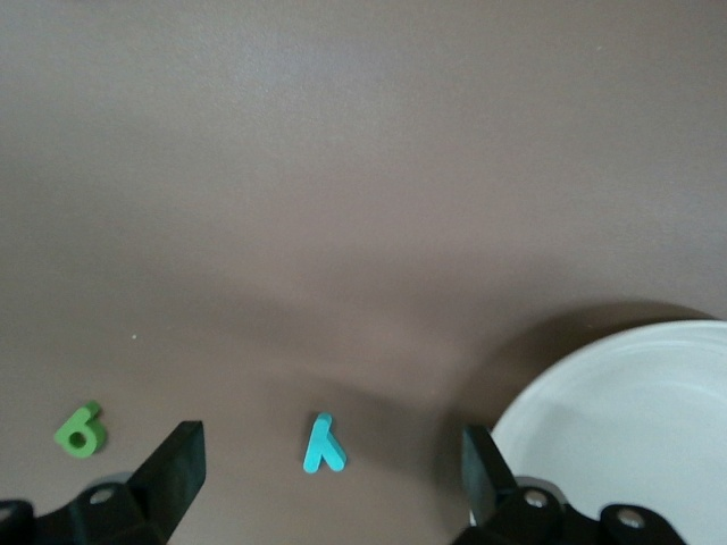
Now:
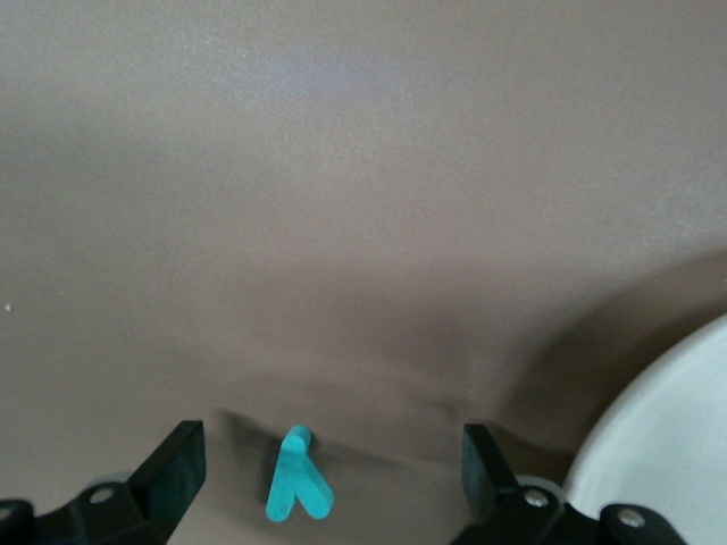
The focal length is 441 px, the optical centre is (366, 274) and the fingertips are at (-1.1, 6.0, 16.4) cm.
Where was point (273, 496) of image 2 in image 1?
[308, 456]
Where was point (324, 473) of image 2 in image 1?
[340, 441]
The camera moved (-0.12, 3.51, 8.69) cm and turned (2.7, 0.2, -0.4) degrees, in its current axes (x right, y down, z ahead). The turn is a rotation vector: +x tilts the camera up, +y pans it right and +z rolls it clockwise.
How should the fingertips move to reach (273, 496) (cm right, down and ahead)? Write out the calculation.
Match in image 1: (308, 456)
Lens distortion: small
With the camera's turn undone = (308, 456) rotated by (-2.7, -0.2, 0.4) degrees = (304, 480)
Disparity in x = 304 − 273 = 31 px
Pixels from centre = 304 − 366 = -62 px
Depth = (focal length × move right − pixels from centre × move ahead) / disparity = (441 × (-0.12) − (-62) × 8.69) / 31 = (-52.92 − (-538.78)) / 31 = 485.86 / 31 = 15.7 cm
Right of the camera = (x − centre x) × depth / focal length = (273 − 366) × 15.7 / 441 = -3.3 cm
Down from the camera = (y − centre y) × depth / focal length = (496 − 274) × 15.7 / 441 = 7.9 cm
From the fingertips = (right, down, depth) − fingertips = (-3.3, 7.9, 15.7) − (-1.1, 6.0, 16.4) = (-2.2, 1.9, -0.7) cm
Between the fingers? no
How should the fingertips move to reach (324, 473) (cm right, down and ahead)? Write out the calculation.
Match in image 1: (340, 441)
Lens distortion: small
With the camera's turn undone = (340, 441) rotated by (-2.7, -0.2, 0.4) degrees = (337, 465)
Disparity in x = 337 − 324 = 13 px
Pixels from centre = 337 − 366 = -29 px
Depth = (focal length × move right − pixels from centre × move ahead) / disparity = (441 × (-0.12) − (-29) × 8.69) / 13 = (-52.92 − (-252.01)) / 13 = 199.09 / 13 = 15.3 cm
Right of the camera = (x − centre x) × depth / focal length = (324 − 366) × 15.3 / 441 = -1.5 cm
Down from the camera = (y − centre y) × depth / focal length = (473 − 274) × 15.3 / 441 = 6.9 cm
From the fingertips = (right, down, depth) − fingertips = (-1.5, 6.9, 15.3) − (-1.1, 6.0, 16.4) = (-0.4, 0.9, -1.1) cm
Between the fingers? yes
